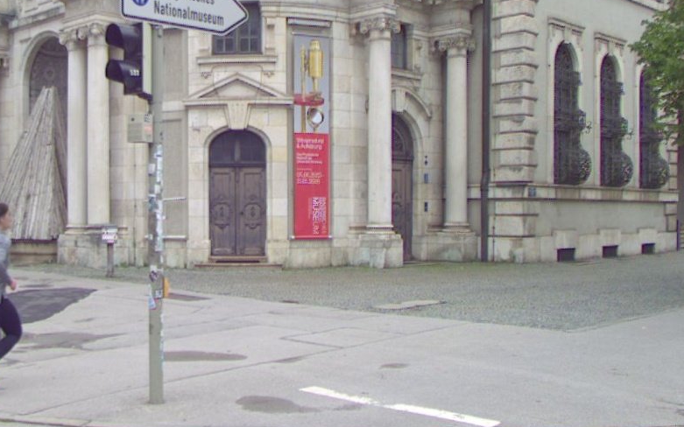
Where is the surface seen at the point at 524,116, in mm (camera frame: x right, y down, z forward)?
(4649, -2453, 24677)

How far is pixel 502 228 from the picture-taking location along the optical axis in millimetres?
25093

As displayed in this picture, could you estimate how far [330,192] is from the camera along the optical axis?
2202 cm

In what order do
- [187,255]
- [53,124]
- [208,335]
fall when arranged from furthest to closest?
1. [53,124]
2. [187,255]
3. [208,335]

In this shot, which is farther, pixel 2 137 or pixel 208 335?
pixel 2 137

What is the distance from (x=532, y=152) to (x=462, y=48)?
10.8 ft

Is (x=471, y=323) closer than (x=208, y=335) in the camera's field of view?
No

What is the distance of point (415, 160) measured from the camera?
2531 cm

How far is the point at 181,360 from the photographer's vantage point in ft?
29.8

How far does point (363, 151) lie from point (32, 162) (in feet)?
29.0

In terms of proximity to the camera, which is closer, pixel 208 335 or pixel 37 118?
pixel 208 335

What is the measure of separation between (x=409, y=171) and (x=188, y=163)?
6.81 m

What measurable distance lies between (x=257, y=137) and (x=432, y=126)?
6049mm

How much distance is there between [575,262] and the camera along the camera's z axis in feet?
83.1

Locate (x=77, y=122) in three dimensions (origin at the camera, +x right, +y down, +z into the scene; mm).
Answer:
(-6764, -2311, 21694)

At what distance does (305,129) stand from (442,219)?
5871 millimetres

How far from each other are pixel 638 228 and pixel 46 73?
19.4 m

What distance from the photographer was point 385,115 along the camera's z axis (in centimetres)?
2214

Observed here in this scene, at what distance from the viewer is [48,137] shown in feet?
75.6

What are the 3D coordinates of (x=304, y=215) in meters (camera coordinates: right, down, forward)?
(-0.96, 0.06, 21.56)

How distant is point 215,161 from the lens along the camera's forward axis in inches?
836

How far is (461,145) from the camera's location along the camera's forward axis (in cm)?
2507

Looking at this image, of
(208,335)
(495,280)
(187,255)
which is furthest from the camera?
(187,255)
